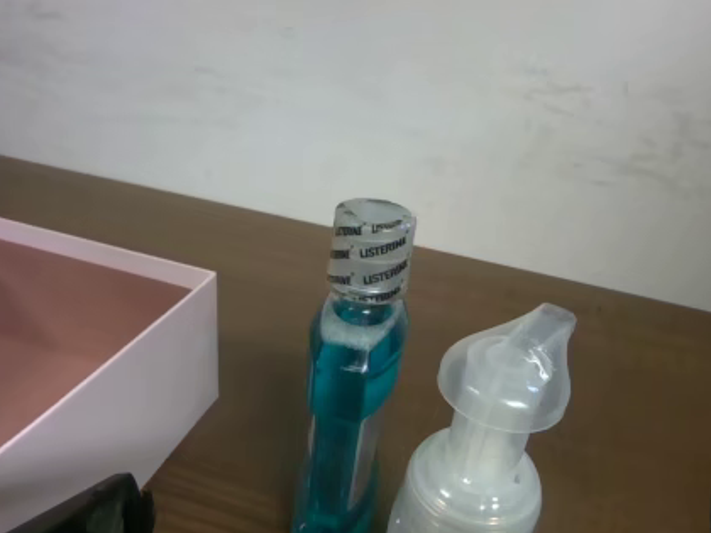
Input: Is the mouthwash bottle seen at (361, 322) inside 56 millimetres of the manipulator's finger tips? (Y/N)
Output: N
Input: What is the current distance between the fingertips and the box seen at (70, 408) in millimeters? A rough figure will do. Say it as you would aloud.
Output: one hundred seventy-seven millimetres
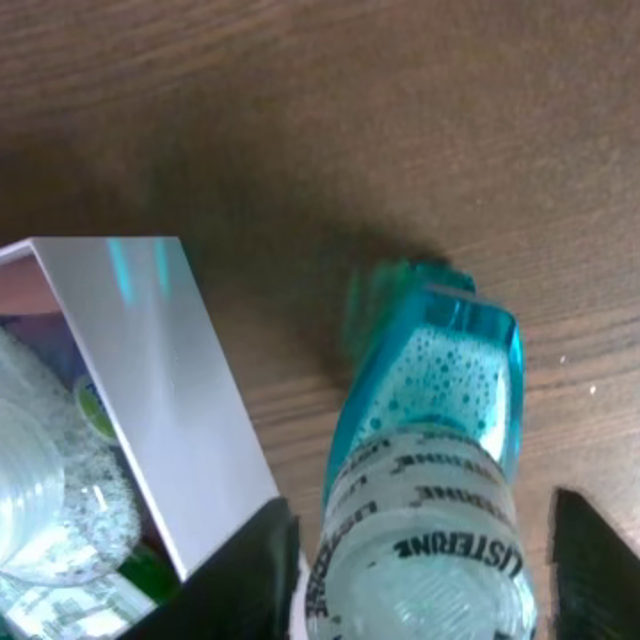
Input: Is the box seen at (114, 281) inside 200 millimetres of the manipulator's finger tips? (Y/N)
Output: Y
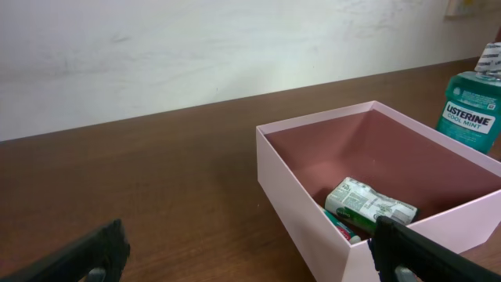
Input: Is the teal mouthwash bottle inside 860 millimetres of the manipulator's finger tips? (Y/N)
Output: Y
